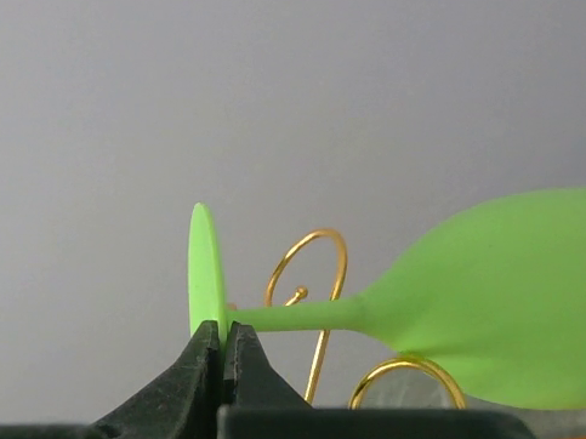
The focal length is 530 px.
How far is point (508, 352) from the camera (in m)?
0.156
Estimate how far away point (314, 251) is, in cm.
51.8
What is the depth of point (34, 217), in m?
0.472
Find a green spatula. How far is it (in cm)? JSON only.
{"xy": [564, 297], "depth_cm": 15.1}
